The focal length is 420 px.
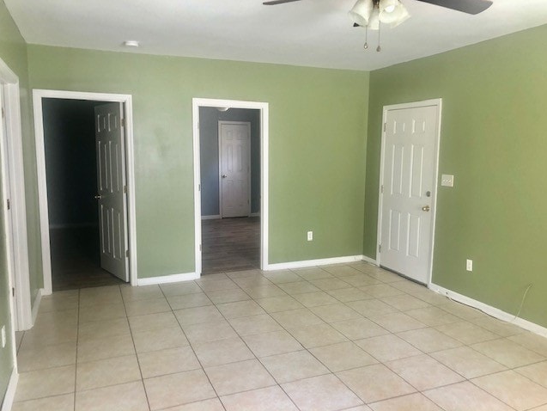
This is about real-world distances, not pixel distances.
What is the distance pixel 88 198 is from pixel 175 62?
15.0 ft

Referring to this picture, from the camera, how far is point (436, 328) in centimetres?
347

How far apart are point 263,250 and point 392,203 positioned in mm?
1635

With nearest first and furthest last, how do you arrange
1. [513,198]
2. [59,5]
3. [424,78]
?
[59,5]
[513,198]
[424,78]

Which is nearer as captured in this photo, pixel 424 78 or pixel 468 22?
pixel 468 22

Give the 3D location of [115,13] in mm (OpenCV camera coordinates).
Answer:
(-1147, -1393, 3050)

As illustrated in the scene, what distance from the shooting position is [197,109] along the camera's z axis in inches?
180

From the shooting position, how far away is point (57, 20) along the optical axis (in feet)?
10.5

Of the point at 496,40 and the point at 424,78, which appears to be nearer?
the point at 496,40

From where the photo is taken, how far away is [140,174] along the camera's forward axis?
440 centimetres

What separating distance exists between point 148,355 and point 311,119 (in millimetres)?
3253

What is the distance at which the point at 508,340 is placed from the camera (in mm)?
3258

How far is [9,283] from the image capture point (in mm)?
2590

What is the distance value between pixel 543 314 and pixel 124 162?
4.05 m

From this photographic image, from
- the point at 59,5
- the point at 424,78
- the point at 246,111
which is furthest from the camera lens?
the point at 246,111

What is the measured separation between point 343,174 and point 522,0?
2847 millimetres

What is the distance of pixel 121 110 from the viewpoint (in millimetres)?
4295

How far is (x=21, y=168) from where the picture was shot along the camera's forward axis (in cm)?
332

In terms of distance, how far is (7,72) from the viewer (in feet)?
9.25

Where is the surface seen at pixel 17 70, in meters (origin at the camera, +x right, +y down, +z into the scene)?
(-1.99, -1.04, 3.26)

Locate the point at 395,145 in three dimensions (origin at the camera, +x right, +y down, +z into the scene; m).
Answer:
(1.41, -0.69, 4.85)

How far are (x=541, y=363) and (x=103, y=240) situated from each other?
4473 mm

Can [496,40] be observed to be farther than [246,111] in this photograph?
No
